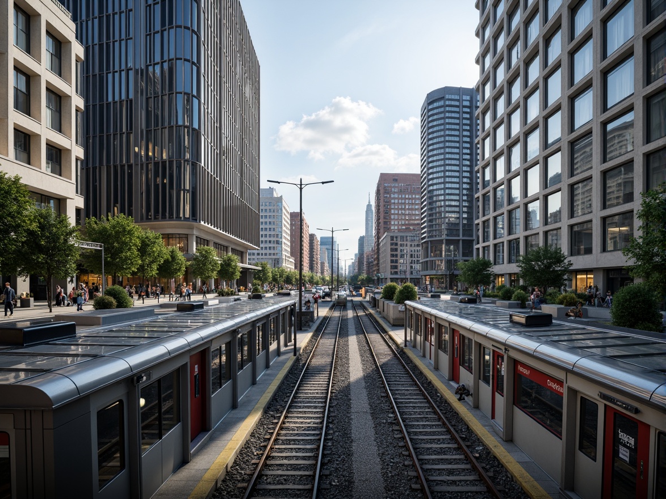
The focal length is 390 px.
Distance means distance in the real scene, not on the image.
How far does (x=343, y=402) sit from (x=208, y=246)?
156 feet

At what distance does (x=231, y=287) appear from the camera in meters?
74.5

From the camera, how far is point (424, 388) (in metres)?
15.0

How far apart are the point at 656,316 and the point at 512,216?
3916 centimetres

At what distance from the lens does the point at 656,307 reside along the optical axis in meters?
16.1

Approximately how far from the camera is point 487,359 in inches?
447

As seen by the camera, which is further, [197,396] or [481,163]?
[481,163]

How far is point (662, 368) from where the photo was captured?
5.76m

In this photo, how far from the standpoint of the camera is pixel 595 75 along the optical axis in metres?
35.5

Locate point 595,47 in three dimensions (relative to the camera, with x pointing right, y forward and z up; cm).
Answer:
(2402, 3546, 1849)

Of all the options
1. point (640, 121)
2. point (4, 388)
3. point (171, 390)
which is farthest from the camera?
point (640, 121)

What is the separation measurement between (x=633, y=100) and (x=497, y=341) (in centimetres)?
3261

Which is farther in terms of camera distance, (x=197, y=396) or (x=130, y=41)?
(x=130, y=41)

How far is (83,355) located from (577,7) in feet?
167

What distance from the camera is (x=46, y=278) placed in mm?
23078

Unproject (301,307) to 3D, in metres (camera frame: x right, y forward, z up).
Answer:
(-2.38, 28.93, -4.35)

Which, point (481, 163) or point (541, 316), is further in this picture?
point (481, 163)

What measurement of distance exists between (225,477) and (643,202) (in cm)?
1891

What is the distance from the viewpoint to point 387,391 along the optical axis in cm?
1425

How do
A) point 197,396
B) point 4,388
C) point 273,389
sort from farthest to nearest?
point 273,389, point 197,396, point 4,388

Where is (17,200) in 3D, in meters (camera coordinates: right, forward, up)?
(-13.71, 16.82, 2.13)

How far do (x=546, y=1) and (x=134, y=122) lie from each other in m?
57.6

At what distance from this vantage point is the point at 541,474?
26.3 feet
